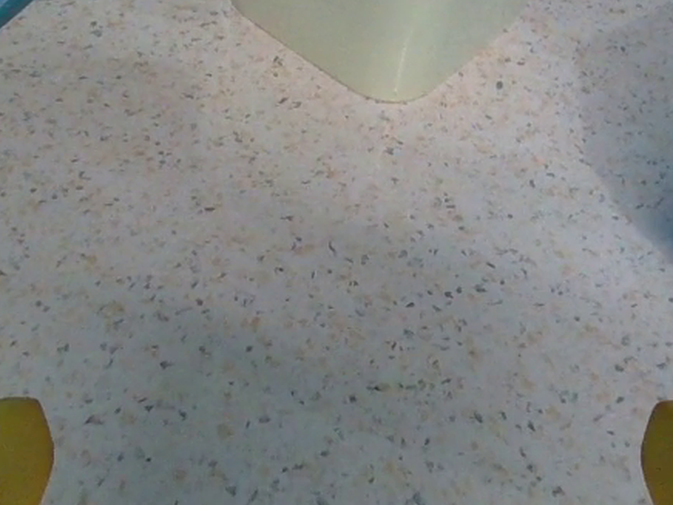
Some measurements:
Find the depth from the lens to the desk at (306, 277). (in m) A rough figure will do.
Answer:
about 0.22 m
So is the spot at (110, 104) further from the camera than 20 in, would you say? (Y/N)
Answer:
N
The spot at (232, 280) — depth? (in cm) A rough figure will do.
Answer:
about 21 cm
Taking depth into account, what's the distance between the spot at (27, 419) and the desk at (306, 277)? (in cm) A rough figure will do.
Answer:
about 13 cm
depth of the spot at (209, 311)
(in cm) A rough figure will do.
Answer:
about 21 cm
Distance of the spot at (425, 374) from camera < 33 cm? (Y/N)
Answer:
Y
